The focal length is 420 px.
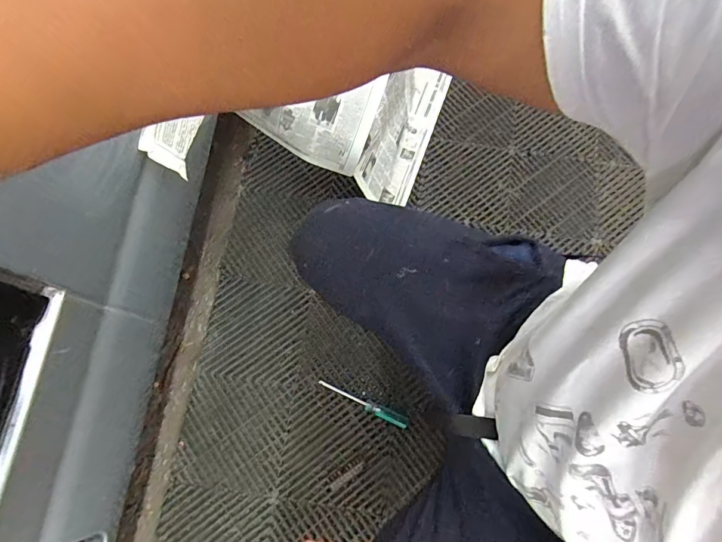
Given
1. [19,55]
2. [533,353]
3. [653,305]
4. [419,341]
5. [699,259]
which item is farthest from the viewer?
[419,341]

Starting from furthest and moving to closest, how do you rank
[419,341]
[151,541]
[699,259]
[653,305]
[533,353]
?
[151,541]
[419,341]
[533,353]
[653,305]
[699,259]

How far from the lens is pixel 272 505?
0.782 m

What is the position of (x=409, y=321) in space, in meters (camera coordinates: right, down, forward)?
(0.063, 0.065, 0.543)

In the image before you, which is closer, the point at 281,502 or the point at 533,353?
the point at 533,353

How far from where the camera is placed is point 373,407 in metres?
0.821

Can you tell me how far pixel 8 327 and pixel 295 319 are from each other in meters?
0.566

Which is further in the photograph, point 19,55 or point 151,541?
point 151,541

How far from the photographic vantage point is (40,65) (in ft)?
0.379

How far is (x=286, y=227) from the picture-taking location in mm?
935

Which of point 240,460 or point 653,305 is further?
point 240,460

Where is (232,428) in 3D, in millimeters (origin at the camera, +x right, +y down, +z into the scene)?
(-249, 304, 815)

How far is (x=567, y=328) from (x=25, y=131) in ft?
1.053

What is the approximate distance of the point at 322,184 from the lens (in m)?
0.945

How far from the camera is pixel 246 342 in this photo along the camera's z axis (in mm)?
867

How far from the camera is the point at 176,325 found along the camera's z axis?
869 millimetres

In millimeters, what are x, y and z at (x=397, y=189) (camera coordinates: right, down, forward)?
(83, -185, 954)

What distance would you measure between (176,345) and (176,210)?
0.402 m

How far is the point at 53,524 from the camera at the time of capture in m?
0.447

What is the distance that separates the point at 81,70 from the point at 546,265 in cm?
53.3

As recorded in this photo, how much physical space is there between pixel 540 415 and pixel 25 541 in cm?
50.7

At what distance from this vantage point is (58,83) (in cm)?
12.1

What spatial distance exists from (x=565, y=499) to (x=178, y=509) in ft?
2.339
